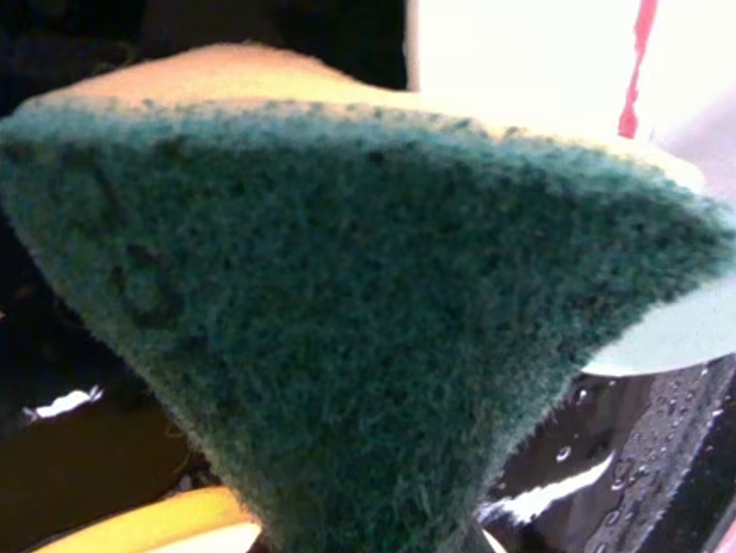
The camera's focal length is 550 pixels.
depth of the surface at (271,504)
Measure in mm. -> About 66 millimeters.
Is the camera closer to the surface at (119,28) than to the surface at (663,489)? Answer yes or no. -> Yes.
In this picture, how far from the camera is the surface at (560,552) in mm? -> About 192 millimeters.
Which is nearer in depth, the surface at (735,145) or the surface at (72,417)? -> The surface at (72,417).
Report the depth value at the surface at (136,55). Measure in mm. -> About 76 millimeters.
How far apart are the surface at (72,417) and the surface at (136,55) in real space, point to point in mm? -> About 58 millimeters.
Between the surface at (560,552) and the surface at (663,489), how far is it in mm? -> About 53 millimeters.
